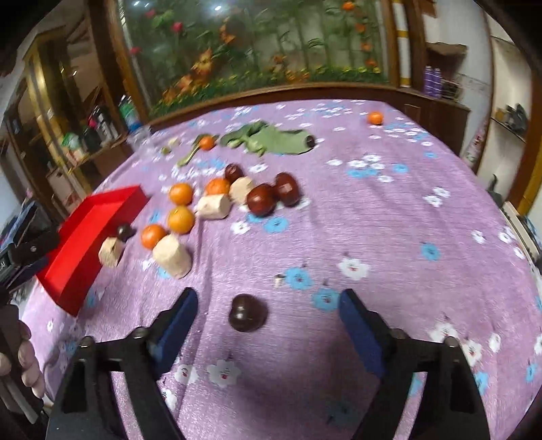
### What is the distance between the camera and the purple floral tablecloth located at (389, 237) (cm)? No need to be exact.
Approx. 18 cm

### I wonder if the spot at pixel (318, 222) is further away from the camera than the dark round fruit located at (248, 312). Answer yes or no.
Yes

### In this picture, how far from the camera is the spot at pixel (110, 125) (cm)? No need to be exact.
Approx. 125 cm

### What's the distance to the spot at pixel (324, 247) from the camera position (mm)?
Approx. 187 mm

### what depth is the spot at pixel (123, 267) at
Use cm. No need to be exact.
Approx. 21 cm

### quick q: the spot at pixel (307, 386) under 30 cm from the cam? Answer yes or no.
Yes

